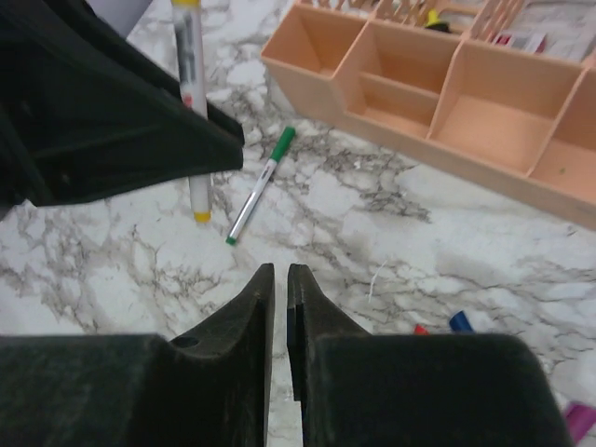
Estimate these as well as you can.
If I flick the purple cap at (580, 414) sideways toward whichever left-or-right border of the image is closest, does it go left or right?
right
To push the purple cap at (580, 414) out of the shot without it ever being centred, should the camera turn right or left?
left
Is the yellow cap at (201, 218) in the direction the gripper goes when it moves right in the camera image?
no
